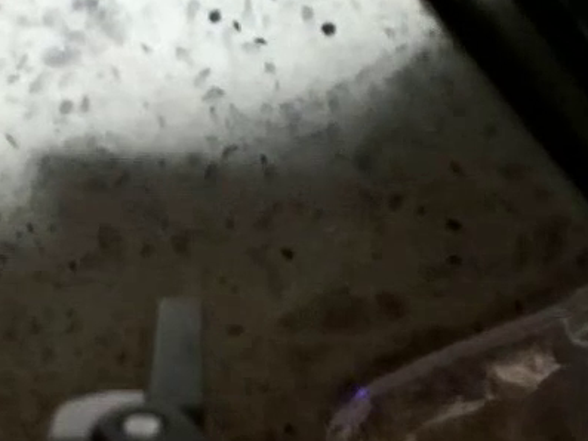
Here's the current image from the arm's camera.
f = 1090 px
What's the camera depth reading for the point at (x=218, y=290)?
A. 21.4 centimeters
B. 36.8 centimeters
A
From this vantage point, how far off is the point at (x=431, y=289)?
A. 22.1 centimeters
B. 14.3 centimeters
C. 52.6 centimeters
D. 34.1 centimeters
A
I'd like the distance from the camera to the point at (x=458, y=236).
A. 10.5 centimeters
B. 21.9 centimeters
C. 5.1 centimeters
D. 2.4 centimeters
B
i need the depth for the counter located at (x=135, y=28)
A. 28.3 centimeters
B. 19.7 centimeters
B
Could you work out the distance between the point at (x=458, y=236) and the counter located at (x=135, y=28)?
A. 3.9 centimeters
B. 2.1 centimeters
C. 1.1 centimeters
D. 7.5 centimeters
D
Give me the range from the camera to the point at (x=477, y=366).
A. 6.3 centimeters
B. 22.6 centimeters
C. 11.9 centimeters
B
